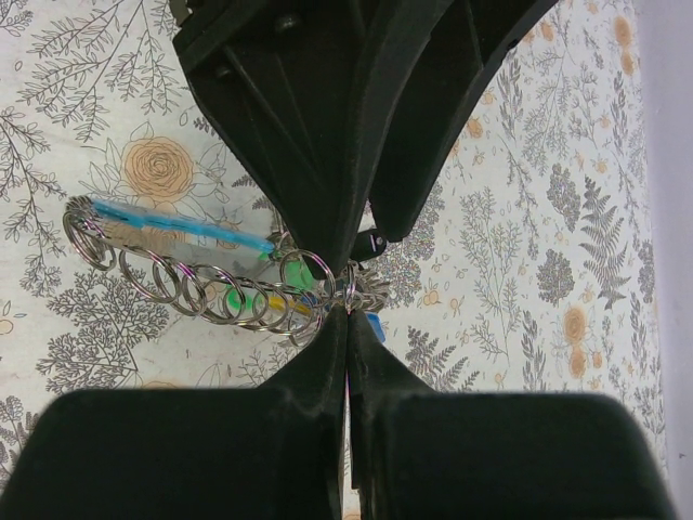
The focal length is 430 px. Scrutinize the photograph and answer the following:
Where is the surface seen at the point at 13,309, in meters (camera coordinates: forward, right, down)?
(0.215, -0.173, 0.023)

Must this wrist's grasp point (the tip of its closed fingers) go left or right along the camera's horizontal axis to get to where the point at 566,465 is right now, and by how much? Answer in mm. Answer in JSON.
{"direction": "right", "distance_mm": 16}

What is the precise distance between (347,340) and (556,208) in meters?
0.405

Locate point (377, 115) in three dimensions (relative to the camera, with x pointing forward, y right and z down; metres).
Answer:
(0.102, 0.006, -0.036)

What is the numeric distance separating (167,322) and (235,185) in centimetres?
9.5

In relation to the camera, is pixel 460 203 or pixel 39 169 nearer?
pixel 39 169

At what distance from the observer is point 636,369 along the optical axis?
1.669ft

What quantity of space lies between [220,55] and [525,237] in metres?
0.371

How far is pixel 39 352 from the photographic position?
220 mm

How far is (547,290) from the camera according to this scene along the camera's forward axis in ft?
1.413

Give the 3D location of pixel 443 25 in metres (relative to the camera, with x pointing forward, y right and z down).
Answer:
(0.129, 0.029, -0.073)

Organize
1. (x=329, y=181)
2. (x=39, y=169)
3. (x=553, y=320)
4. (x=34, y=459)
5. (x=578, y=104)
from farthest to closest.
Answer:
(x=578, y=104) → (x=553, y=320) → (x=39, y=169) → (x=329, y=181) → (x=34, y=459)

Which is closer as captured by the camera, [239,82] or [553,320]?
[239,82]

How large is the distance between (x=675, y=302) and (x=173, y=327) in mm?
607

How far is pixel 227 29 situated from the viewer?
10.2cm

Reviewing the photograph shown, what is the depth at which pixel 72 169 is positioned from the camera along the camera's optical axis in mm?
231

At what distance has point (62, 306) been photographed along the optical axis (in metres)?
0.226

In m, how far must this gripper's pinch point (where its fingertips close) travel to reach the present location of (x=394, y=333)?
0.191

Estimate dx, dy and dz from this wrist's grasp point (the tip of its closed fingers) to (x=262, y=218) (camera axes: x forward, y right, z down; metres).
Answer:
(0.135, -0.058, -0.050)

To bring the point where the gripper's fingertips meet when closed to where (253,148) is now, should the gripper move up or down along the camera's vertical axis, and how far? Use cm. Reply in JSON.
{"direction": "up", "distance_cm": 5.5}

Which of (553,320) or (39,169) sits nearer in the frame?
(39,169)

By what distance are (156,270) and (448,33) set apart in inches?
7.83

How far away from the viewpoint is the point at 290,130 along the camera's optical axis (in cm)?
11.9

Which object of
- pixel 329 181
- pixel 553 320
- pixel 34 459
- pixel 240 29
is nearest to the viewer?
pixel 34 459

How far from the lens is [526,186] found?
423 mm

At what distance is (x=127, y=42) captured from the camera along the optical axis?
248 mm

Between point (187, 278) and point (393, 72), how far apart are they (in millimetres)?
199
